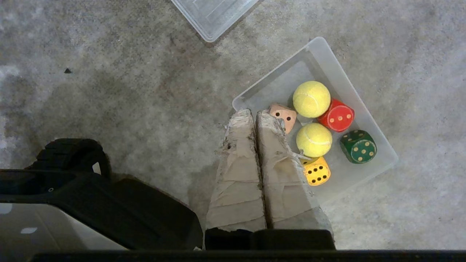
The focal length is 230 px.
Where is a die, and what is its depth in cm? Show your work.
Position in the image: (358, 146)
Opposite edges: (350, 131), (366, 162)
Size in pixels = sqrt((366 - 350)^2 + (162 - 131)^2) = 35 px
True size ≈ 6.4 cm
Distance = focal length * true size / size in pixels = 230 * 6.4 / 35 = 42.1 cm
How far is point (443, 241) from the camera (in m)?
0.54
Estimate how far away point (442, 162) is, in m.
0.48
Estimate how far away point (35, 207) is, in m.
0.26
